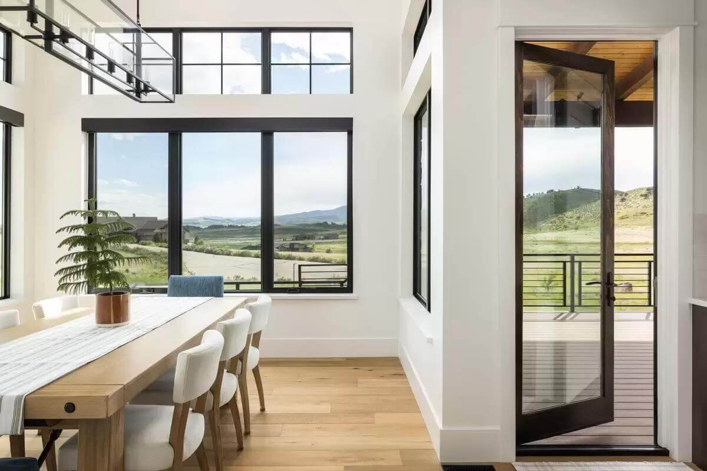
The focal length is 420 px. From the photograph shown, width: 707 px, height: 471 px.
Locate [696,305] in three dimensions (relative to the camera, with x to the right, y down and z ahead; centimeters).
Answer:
(198, 41, 245)

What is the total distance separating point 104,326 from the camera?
2506 mm

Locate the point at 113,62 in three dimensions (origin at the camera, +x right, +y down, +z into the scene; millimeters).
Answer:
(-1396, -1006, 2463)

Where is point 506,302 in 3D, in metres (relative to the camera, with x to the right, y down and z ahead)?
(0.88, 0.39, 2.45)

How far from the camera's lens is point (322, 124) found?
4.57m

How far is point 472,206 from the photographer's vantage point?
8.13 ft

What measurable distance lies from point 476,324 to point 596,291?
848mm

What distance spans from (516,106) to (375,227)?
228cm

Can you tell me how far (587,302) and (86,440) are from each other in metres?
2.69

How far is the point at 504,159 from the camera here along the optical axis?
246 centimetres

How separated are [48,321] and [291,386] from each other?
6.13 ft

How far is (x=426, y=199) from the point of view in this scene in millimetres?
3658

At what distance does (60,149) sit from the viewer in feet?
14.9

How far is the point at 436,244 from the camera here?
2.68m

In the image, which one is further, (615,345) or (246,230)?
(246,230)

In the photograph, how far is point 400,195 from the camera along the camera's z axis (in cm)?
445

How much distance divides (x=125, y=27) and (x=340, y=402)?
2.98 metres

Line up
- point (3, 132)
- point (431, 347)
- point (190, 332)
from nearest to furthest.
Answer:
point (190, 332) < point (431, 347) < point (3, 132)

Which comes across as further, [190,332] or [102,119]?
[102,119]

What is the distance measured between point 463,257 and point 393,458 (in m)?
1.25

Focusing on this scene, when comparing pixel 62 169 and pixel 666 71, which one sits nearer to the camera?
pixel 666 71

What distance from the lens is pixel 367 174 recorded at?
14.9ft

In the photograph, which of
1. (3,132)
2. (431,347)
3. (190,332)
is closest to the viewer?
(190,332)
